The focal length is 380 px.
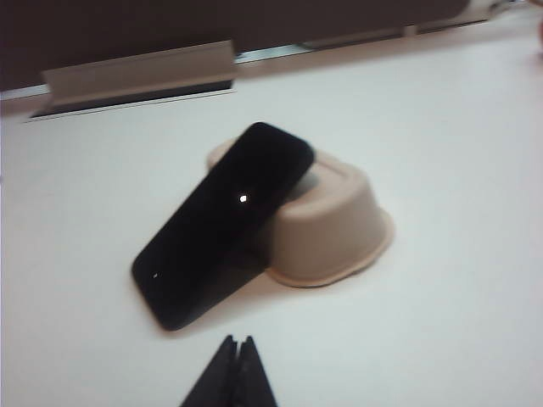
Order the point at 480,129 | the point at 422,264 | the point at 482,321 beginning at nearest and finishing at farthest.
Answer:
the point at 482,321, the point at 422,264, the point at 480,129

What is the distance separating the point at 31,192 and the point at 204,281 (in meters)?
0.324

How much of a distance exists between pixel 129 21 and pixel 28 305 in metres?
0.562

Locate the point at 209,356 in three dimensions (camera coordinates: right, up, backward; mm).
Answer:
(-43, -98, -247)

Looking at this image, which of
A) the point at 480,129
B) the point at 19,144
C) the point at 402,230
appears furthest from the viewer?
the point at 19,144

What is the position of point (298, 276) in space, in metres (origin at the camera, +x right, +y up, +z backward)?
(0.016, -0.054, -0.281)

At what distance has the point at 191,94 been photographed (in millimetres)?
656

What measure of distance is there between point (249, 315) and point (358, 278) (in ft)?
0.268

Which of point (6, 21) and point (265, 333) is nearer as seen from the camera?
point (265, 333)

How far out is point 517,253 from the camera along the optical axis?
27.2cm

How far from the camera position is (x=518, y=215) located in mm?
301

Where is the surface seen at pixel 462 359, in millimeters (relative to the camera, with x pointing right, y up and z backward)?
(105, -89, -218)

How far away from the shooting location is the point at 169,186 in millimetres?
422

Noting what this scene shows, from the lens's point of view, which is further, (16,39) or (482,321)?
(16,39)

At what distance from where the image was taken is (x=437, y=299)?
0.829 feet

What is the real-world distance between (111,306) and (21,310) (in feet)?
0.253

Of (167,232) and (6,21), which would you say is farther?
(6,21)

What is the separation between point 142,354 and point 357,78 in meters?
0.490

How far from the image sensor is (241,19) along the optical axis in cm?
68.2

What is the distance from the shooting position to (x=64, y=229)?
1.274ft

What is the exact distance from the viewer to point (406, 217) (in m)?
0.321

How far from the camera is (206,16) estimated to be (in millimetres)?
681

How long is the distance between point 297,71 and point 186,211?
43.7cm
